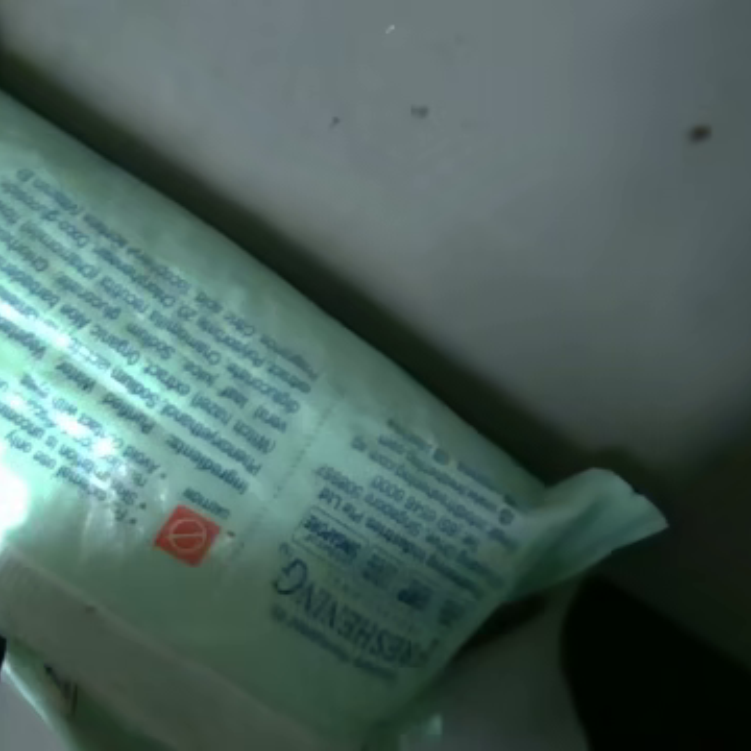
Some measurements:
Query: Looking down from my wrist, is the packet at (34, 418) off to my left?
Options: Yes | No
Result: Yes
